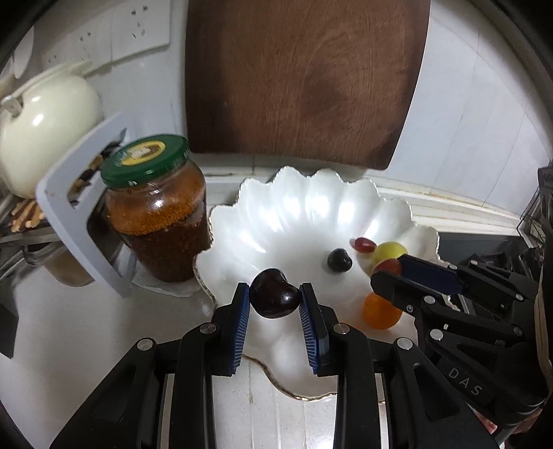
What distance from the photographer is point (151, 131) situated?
0.772ft

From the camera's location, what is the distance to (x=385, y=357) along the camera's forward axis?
2.44 inches

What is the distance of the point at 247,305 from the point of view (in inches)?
4.28

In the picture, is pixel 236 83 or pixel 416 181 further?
pixel 416 181

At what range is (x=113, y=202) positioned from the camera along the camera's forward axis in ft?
0.454

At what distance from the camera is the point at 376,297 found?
186 millimetres

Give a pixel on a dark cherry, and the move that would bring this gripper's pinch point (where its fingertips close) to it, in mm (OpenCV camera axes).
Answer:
[275, 294], offset (1, -3, -21)

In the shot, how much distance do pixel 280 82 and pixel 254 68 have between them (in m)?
0.032

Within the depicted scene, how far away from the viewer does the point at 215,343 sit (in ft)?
0.242

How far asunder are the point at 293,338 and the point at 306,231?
0.475 feet

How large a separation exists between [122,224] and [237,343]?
0.139 m

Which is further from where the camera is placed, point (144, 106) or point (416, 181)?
point (416, 181)

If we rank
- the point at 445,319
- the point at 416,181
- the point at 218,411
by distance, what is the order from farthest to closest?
the point at 416,181 → the point at 218,411 → the point at 445,319

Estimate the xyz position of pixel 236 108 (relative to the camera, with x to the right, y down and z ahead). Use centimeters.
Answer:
(-4.2, -13.9, 20.3)

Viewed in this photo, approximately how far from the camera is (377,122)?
0.694 feet

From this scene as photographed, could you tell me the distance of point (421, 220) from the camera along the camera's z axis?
1.146 feet

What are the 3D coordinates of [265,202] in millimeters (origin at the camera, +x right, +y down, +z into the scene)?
(-10, -39, 261)

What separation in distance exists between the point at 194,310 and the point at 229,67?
0.262 meters
